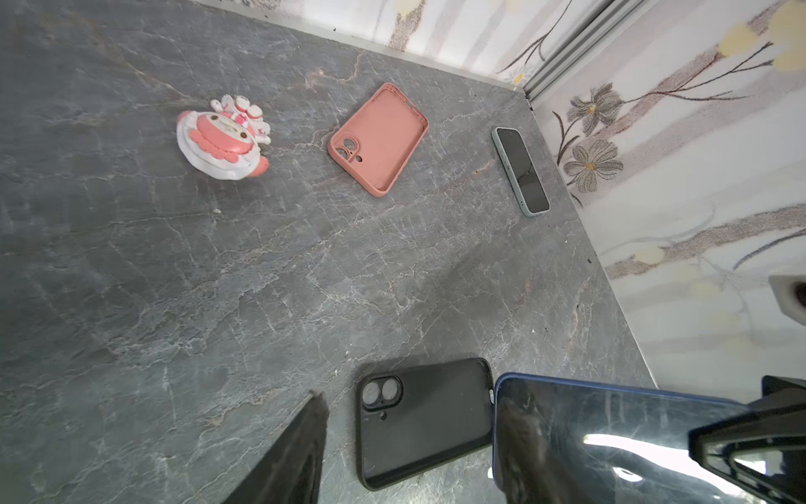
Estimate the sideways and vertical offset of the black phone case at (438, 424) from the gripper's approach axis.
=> 25 mm right; 160 mm down
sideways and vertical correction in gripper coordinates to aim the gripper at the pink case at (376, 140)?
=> 37 mm left; 47 mm up
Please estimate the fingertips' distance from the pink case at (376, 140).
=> 284 mm
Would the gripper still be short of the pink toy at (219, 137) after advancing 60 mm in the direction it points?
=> yes
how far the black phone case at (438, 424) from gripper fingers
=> 190 mm
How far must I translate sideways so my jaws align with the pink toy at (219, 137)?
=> 131 mm left
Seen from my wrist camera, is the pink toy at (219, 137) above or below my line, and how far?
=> 65 mm up
